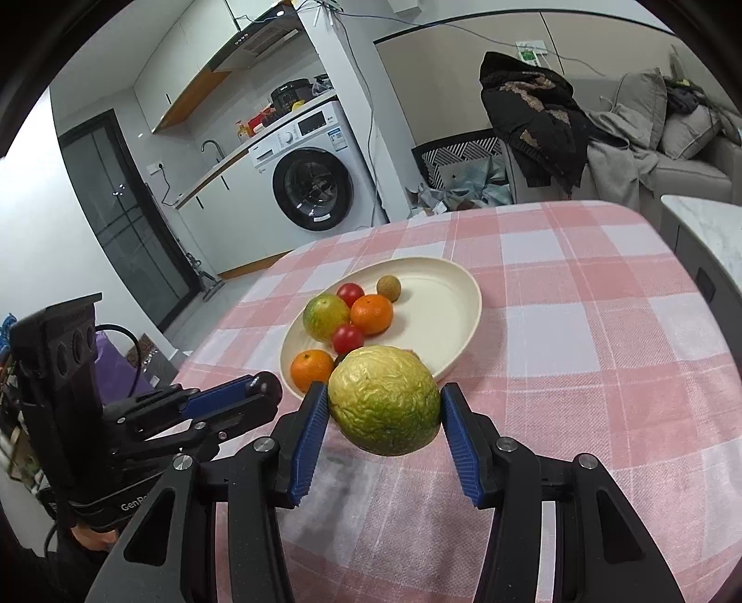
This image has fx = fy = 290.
As the crow flies, the green-yellow round fruit at (385,396) to the cream plate at (439,306) is 0.18 m.
For the green-yellow round fruit at (385,396), the width is 0.04 m.
Measured from the camera, the closer of the cream plate and the washing machine is the cream plate.
